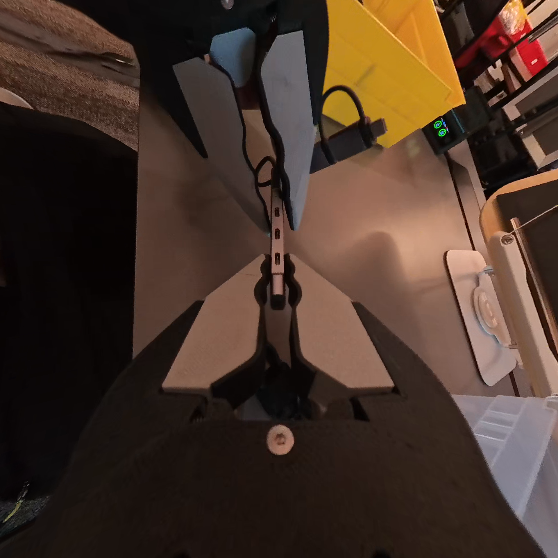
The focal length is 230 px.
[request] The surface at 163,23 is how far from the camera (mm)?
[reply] The depth is 104 mm.
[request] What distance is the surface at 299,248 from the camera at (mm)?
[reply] I'd estimate 237 mm.
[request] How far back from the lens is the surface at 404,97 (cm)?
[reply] Around 28.5 cm.
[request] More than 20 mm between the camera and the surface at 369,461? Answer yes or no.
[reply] Yes
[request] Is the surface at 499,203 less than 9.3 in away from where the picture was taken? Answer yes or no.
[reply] No
